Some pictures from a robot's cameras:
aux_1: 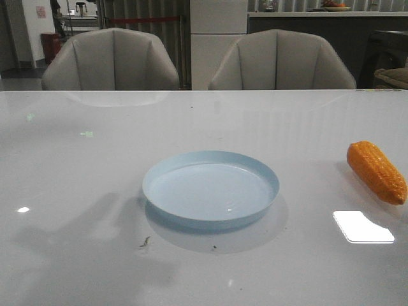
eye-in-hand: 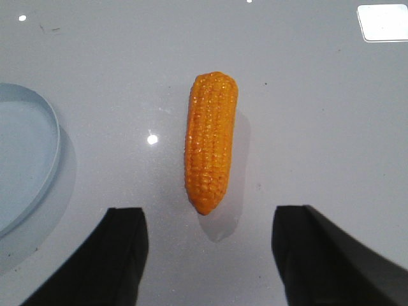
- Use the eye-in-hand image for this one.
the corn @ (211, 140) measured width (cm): 4.2
